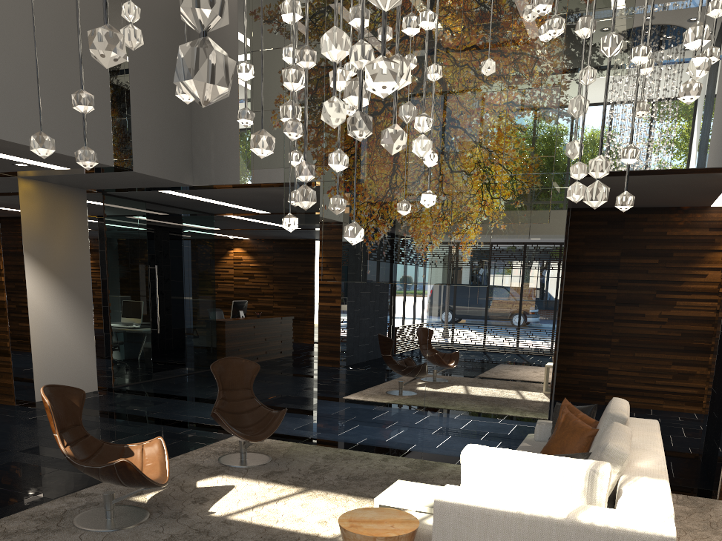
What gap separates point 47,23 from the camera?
6.71 metres

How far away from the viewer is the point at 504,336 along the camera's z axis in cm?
699

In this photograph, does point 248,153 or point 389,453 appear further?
point 248,153

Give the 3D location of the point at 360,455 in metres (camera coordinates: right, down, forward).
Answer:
(-0.01, 1.76, 5.98)

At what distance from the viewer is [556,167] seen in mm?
6873

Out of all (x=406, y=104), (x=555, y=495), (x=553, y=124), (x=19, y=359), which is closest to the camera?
(x=406, y=104)

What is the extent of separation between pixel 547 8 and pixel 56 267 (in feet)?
28.8

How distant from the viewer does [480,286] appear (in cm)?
712

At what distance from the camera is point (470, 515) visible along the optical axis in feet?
8.96

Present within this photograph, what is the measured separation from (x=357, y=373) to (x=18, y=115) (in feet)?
13.8

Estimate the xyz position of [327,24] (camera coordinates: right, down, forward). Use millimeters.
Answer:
(-318, -2302, 6892)

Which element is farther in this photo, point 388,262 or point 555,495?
point 388,262

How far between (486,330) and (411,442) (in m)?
1.51

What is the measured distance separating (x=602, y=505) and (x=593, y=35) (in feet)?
17.4

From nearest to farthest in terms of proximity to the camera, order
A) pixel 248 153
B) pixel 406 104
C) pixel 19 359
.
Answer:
pixel 406 104 → pixel 248 153 → pixel 19 359

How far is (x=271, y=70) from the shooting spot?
281 inches

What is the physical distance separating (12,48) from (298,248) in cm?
1179

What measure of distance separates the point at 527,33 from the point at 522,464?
14.4 ft

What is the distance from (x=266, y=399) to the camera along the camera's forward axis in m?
8.91

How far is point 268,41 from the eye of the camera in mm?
7151

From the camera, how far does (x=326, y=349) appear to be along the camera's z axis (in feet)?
25.7

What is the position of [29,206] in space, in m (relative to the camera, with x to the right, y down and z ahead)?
(-4.15, -0.77, 8.47)

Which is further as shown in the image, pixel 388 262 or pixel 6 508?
pixel 388 262
